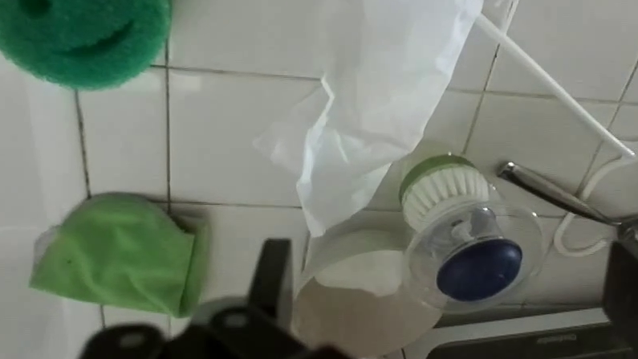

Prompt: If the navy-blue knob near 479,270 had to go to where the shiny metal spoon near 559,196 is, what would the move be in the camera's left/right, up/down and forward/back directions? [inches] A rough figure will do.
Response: right 4, up 2 and forward 5

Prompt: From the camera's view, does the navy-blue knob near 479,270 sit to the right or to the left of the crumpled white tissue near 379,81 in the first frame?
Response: right

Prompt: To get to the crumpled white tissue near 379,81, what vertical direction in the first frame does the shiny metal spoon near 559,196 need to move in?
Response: up

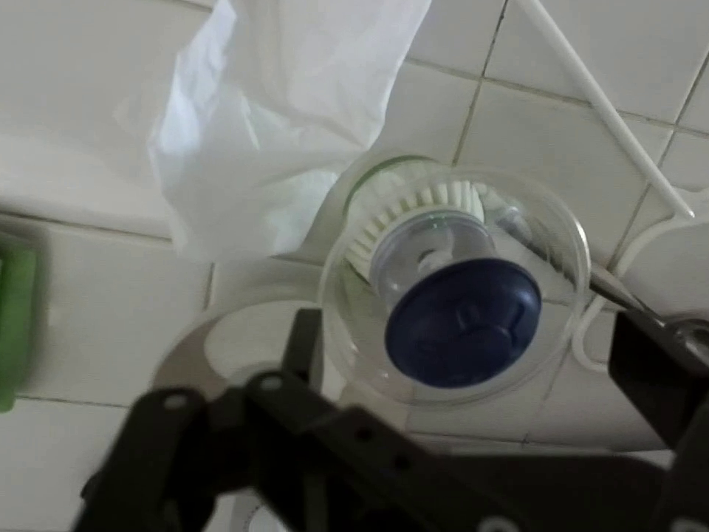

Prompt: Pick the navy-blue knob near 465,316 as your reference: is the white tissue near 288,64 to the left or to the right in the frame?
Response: left

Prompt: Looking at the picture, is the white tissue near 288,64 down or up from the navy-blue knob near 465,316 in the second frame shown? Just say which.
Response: up

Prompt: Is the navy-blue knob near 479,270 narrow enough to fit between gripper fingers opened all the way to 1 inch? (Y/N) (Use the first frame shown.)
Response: N.

